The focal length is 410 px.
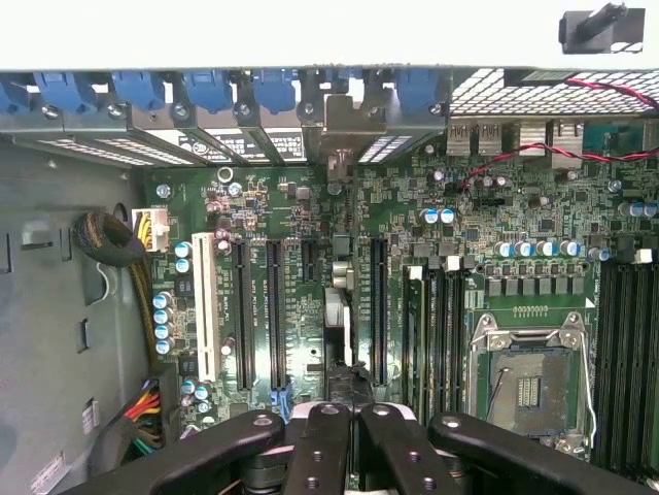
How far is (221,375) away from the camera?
0.246m

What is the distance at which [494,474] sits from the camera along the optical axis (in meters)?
0.091

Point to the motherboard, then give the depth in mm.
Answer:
(309, 268), 240 mm

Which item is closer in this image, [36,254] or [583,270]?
[36,254]

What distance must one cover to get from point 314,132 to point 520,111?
11.4 centimetres

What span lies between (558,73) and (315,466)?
10.5 cm

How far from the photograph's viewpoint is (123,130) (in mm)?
129

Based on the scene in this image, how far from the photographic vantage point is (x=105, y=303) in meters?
0.204

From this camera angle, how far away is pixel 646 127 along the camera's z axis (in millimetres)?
215

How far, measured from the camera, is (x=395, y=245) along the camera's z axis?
0.799 feet

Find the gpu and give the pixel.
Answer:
(339, 309)

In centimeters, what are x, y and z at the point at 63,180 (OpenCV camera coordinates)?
(-11.3, -3.0, 17.1)

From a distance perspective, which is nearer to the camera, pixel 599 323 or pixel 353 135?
pixel 353 135

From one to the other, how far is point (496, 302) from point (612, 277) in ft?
0.239

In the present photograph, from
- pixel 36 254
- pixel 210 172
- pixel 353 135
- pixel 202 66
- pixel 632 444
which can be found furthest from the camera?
pixel 632 444

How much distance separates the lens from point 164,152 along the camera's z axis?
18.0 centimetres

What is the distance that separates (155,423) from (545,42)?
244mm

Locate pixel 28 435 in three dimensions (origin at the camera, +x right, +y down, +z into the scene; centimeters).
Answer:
(-11.1, 6.8, 14.9)

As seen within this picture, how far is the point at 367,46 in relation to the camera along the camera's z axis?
3.45 inches
